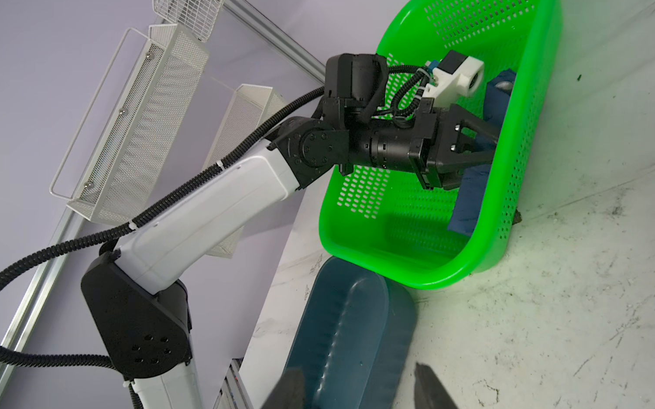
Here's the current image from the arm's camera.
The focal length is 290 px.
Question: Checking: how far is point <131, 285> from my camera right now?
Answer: 28.3 cm.

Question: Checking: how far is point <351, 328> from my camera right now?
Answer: 43.6 cm.

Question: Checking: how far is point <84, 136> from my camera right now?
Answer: 58.5 cm.

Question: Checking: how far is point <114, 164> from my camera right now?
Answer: 48.0 cm.

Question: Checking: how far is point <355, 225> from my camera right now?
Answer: 44.5 cm.

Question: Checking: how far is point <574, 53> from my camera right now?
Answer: 30.1 cm.

